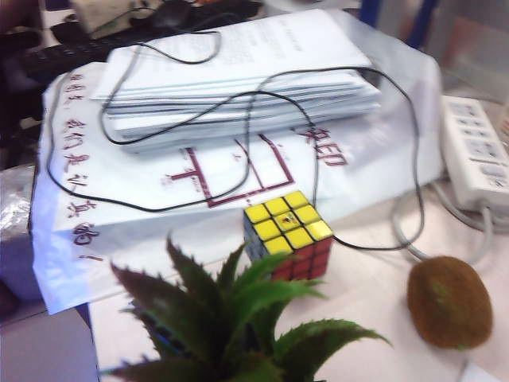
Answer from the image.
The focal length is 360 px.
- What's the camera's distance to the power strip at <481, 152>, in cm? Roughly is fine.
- 39 centimetres.
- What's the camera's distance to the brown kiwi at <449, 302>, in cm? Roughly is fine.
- 26 centimetres.
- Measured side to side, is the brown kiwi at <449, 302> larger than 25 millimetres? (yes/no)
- Yes.
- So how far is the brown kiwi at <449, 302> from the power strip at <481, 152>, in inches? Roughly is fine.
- 8 inches.
